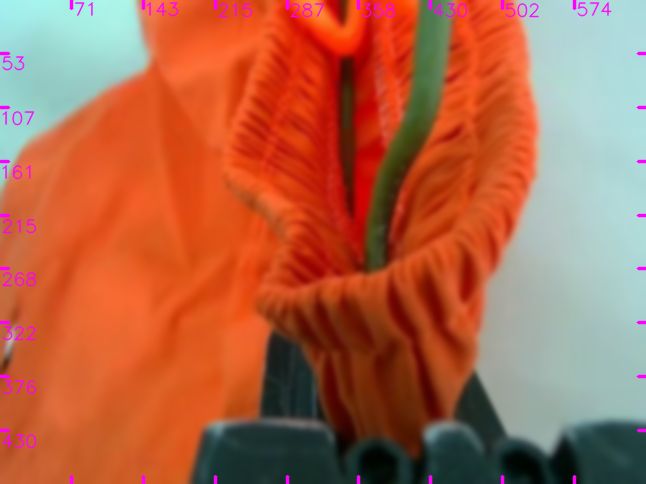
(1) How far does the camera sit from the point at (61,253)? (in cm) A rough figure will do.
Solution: Close to 21 cm.
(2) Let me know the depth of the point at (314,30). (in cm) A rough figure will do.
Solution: Its depth is about 10 cm.
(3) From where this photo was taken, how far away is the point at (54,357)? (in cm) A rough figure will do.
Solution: The depth is 19 cm.
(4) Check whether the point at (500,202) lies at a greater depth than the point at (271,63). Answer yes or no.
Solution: No
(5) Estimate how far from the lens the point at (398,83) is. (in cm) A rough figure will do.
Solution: Approximately 10 cm.
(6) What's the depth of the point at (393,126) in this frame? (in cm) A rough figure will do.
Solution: Somewhere near 10 cm.
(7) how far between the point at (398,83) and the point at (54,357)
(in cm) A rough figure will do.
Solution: I get 20 cm.
